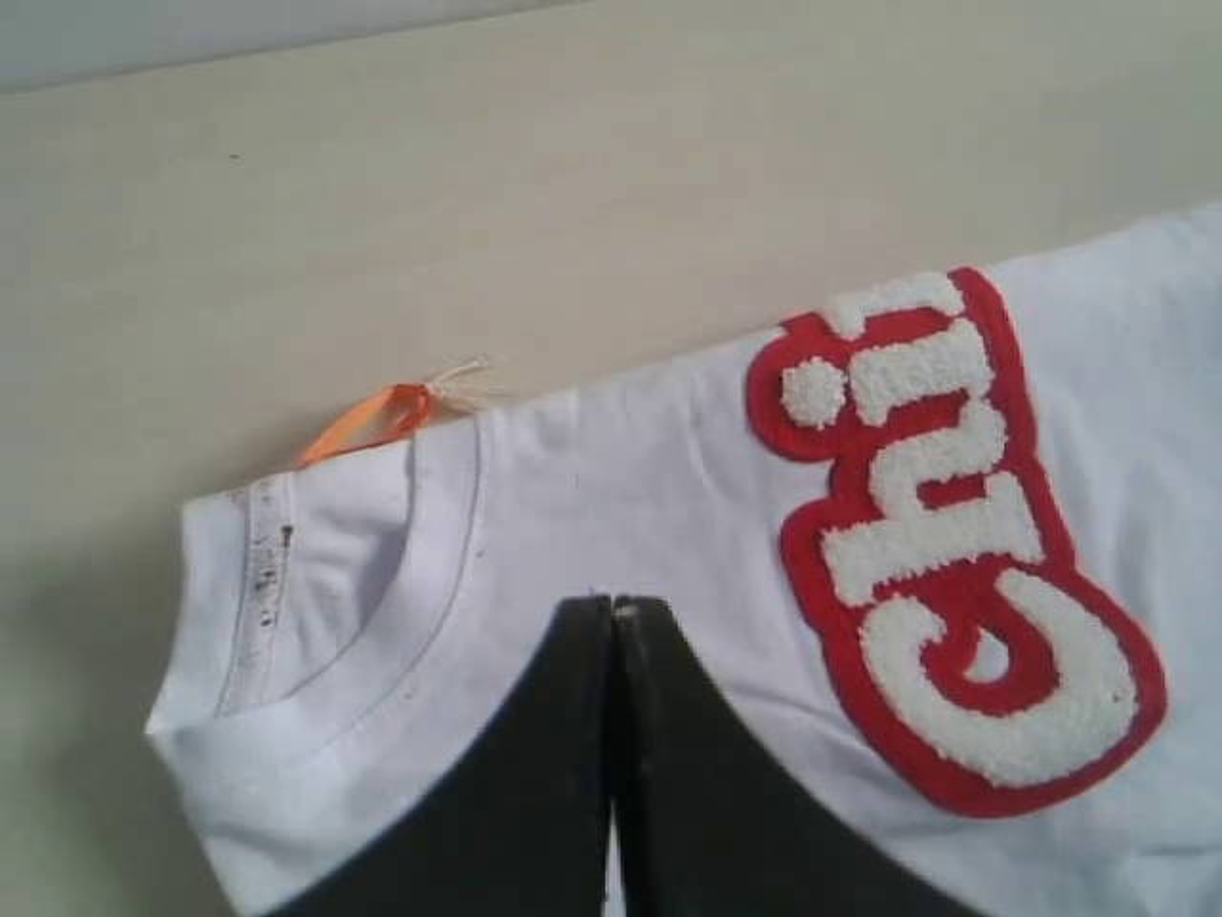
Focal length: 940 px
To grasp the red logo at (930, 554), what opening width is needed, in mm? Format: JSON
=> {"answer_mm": 84}
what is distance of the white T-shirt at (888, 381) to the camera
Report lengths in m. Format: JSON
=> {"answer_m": 0.282}
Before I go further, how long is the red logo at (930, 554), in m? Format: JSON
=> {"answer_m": 0.152}
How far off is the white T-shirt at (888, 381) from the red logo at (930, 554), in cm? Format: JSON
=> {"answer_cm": 5.2}
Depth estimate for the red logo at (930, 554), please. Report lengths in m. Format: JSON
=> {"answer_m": 0.276}
